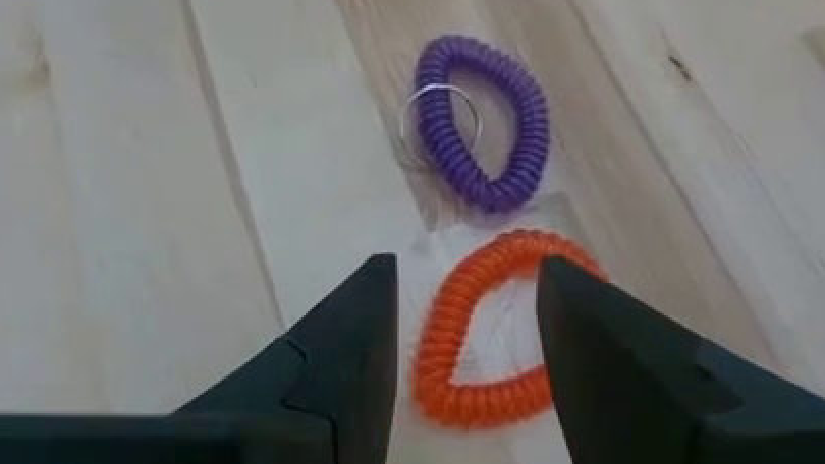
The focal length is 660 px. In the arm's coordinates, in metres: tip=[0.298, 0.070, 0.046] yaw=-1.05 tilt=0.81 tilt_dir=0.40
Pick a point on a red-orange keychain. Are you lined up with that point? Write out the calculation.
Red-orange keychain: at (487, 328)
Spot straight below the gripper: (420, 340)
Error right in the image: about 0.018 m
Error up in the image: about 0.005 m
Image right, in the arm's axes = (cos(yaw), sin(yaw)) = (cos(-1.05), sin(-1.05)) = (0.498, -0.867)
Image up, in the arm's axes = (-sin(yaw), cos(yaw)) = (0.867, 0.498)
Move = error right * image right + error up * image up = 0.018 * (0.498, -0.867) + 0.005 * (0.867, 0.498) = (0.013, -0.013) m
Target = tip + move = (0.298, 0.070) + (0.013, -0.013) = (0.311, 0.057) m
Distance to move = sqrt(0.013^2 + (-0.013)^2) = 0.018 m
Lined up (within 0.02 m)? 0.018 < 0.02, so yes
